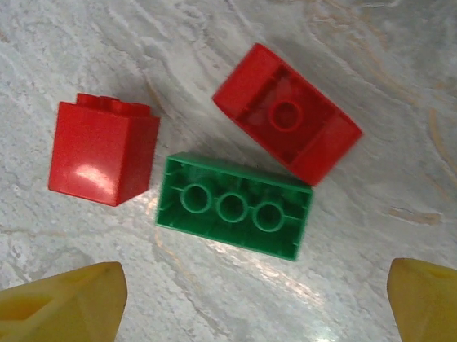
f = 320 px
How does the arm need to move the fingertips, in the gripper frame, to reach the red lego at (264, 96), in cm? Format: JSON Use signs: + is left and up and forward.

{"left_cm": -0.4, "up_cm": 3.8, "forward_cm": 5.9}

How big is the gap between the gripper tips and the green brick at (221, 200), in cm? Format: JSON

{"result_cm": 4.9}

